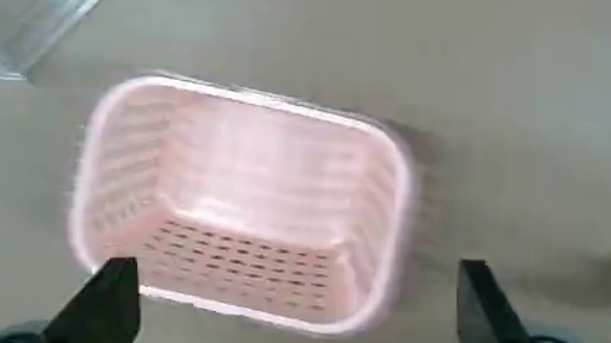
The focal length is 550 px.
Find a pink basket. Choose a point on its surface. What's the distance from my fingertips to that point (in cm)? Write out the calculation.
Where the fingertips would meet: pixel (301, 268), depth ~ 15.6 cm
Pink basket: pixel (261, 206), depth ~ 64.4 cm
Ahead = object depth - fingertip depth = 64.4 - 15.6 = 48.8 cm
Right of the fingertips ~ -7.3 cm
Down from the fingertips ~ 8.5 cm
Total distance = sqrt(ahead**2 + right**2 + down**2) = sqrt(48.8**2 + (-7.3)**2 + 8.5**2) = 50.1 cm
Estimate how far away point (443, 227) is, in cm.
65.1
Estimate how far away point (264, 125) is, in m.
0.640
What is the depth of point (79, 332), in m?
0.108
